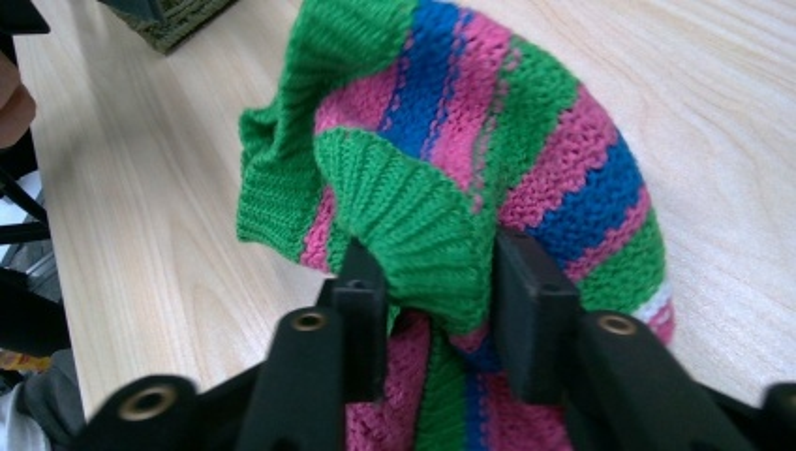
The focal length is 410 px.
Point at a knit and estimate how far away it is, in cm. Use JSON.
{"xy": [432, 136], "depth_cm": 9.5}
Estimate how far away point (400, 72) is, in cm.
9.3
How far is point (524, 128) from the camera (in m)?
0.092
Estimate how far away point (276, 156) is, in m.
0.118
